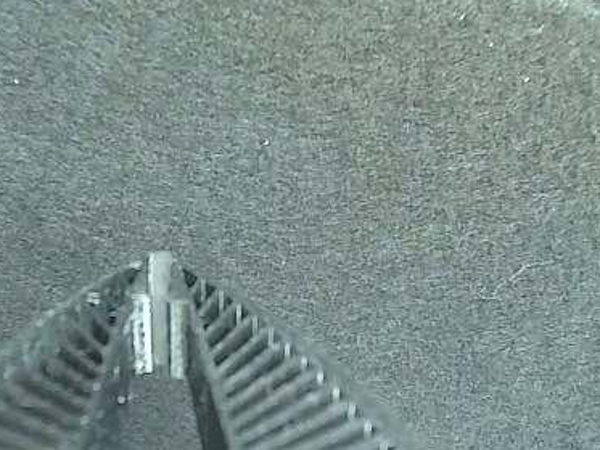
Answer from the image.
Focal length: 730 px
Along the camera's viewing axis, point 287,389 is 9.8 cm out.
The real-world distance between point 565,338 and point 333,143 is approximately 7.9 cm.
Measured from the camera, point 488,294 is 18.8 cm away.
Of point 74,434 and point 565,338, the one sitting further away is point 565,338.
